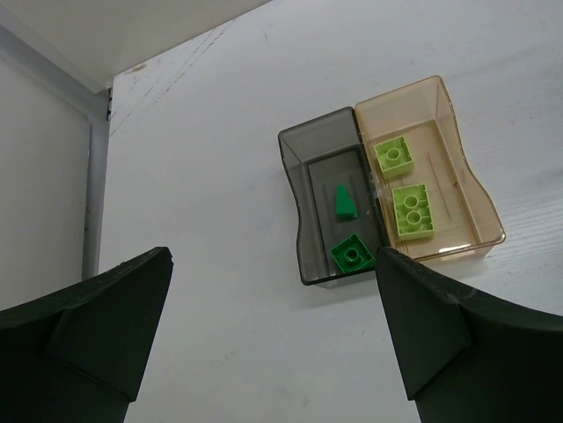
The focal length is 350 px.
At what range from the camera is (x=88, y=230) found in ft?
1.973

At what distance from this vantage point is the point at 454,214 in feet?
1.065

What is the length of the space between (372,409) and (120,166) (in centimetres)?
47.1

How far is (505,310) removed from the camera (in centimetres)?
7.7

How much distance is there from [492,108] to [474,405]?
0.349 metres

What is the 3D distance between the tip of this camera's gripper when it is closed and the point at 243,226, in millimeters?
265

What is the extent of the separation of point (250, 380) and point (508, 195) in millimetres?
307

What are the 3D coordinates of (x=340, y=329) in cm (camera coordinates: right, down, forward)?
(5.5, 10.9, 33.4)

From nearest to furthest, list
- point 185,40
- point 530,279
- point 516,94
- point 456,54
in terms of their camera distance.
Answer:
point 530,279
point 516,94
point 456,54
point 185,40

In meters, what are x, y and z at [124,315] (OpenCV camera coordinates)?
(-0.051, 0.032, 0.109)

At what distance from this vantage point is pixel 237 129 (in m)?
0.460

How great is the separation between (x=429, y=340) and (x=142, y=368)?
0.097 metres

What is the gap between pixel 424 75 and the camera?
38.2cm

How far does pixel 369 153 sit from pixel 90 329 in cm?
28.1

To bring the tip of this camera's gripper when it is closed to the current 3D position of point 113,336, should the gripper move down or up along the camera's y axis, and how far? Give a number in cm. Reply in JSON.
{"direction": "down", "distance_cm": 1.9}

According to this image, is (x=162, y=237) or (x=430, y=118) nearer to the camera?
(x=430, y=118)

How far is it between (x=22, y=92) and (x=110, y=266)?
0.350m

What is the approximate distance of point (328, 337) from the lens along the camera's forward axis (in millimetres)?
336

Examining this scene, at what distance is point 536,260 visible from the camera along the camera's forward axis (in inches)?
11.42

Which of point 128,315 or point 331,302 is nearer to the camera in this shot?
point 128,315

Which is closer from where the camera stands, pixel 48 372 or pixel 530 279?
pixel 48 372

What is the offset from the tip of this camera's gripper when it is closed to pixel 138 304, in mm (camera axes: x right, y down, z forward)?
(-45, 14, -30)

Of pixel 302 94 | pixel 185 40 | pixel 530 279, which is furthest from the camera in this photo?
pixel 185 40

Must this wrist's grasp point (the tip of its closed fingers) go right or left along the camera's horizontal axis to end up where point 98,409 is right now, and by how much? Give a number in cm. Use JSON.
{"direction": "left", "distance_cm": 4.6}

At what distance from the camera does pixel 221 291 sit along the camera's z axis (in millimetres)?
396

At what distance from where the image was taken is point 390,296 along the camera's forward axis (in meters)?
0.131

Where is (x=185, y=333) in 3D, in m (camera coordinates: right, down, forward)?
(-0.114, 0.135, 0.397)
